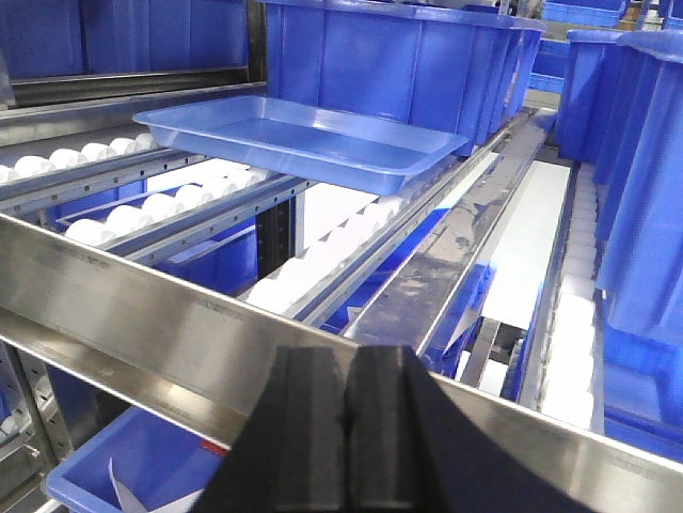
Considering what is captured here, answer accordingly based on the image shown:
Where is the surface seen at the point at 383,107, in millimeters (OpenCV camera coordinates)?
(61, -188, 753)

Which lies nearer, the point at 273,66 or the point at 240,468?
the point at 240,468

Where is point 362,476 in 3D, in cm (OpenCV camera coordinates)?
(0.3, 3.4, 7.6)

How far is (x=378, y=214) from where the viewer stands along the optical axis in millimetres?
470

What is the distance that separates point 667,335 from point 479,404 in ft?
0.539

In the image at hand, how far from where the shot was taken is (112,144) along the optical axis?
0.586 metres

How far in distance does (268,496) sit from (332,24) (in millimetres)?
730

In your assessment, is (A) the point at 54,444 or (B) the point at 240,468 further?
(A) the point at 54,444

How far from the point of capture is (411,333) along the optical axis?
268 millimetres

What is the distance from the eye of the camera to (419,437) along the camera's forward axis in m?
0.079

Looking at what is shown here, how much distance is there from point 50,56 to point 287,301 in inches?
24.34

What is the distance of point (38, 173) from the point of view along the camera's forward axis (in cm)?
48.6

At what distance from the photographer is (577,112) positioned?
76.0cm

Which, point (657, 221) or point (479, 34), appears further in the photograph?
point (479, 34)

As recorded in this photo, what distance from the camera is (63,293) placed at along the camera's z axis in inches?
13.11

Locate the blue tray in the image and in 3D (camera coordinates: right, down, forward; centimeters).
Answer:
(304, 133), at (-4.8, -14.1, 70.5)

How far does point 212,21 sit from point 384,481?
883mm

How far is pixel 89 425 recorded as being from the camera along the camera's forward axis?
28.50 inches
